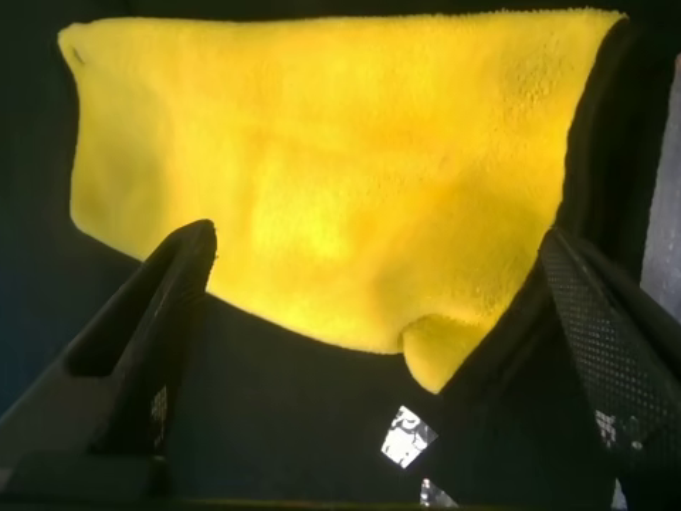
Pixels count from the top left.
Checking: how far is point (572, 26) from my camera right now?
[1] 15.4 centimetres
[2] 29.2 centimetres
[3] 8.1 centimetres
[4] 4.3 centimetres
[1]
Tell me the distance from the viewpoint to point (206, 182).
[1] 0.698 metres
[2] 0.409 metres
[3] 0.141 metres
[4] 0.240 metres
[4]
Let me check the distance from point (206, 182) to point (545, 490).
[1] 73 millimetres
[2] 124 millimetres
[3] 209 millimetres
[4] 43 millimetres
[3]
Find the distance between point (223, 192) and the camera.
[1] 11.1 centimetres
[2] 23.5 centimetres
[2]
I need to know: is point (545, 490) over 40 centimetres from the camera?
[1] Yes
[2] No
[2]
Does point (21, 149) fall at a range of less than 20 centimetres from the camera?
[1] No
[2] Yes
[1]
